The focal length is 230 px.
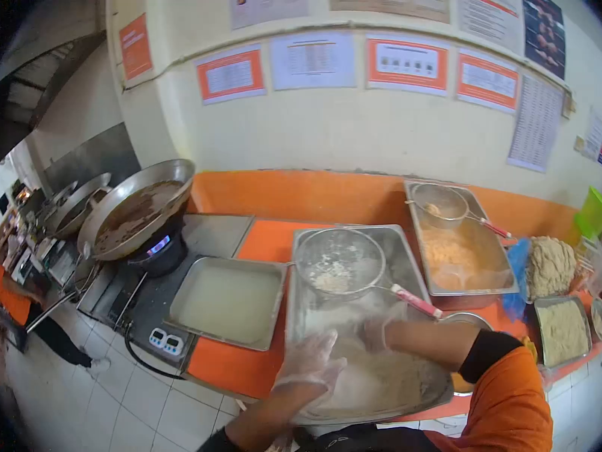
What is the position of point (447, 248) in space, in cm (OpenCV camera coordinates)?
(55.1, 8.4, 74.2)

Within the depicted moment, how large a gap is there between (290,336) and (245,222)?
63.3 centimetres

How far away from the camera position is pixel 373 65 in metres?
0.617

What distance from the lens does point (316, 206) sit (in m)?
1.125

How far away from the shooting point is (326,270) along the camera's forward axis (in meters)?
0.659

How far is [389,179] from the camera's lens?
901mm

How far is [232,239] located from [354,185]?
0.581m

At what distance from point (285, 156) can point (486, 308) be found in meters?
0.974

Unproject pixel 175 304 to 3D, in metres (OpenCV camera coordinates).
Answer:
(-0.365, 0.224, 0.567)

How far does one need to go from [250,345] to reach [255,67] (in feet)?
2.950

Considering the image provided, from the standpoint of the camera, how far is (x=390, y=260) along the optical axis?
2.291 feet

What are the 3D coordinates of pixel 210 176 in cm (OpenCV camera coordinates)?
(-45.7, -24.7, 107.7)

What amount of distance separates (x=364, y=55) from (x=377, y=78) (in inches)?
3.81

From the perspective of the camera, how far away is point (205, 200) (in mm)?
1176

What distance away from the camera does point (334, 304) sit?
64.6cm

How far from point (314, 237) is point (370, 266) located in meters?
0.215

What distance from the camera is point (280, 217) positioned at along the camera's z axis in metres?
1.260

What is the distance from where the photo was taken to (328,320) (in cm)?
59.3
